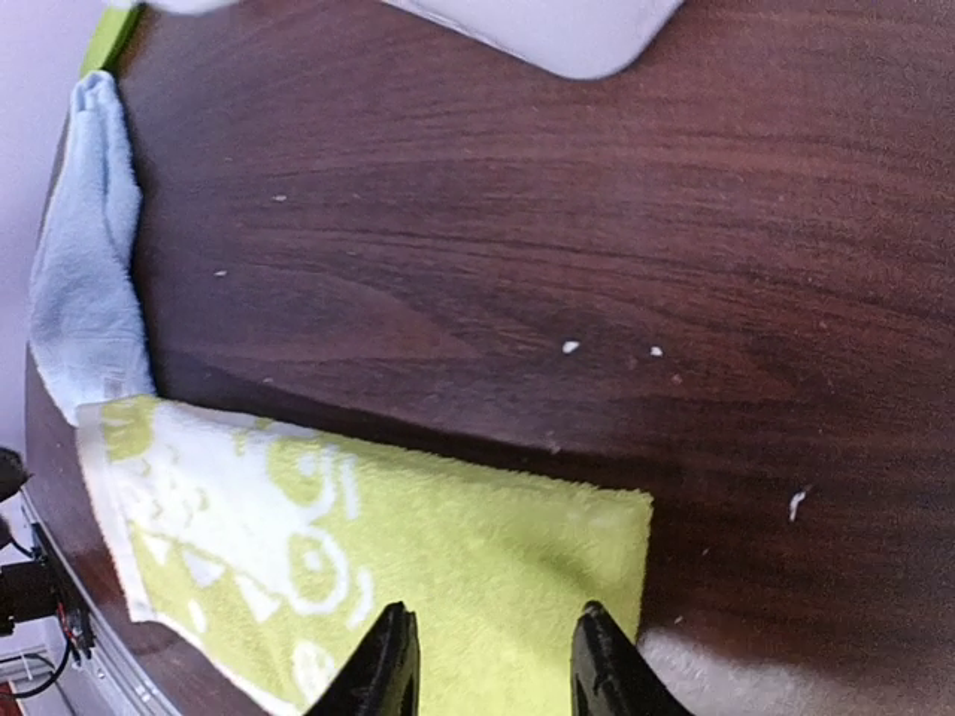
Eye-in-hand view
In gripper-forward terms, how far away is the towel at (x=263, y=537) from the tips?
5.5 cm
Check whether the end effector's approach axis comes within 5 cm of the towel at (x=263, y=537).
No
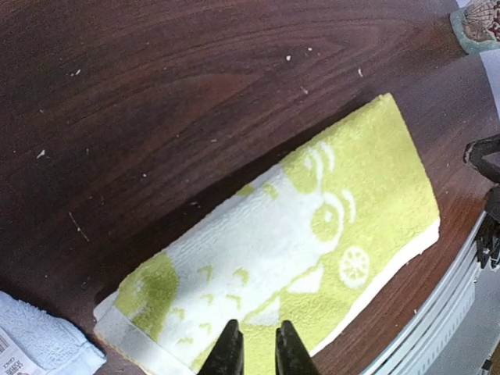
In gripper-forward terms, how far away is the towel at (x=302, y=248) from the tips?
6.2 cm
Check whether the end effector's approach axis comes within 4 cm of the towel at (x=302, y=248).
Yes
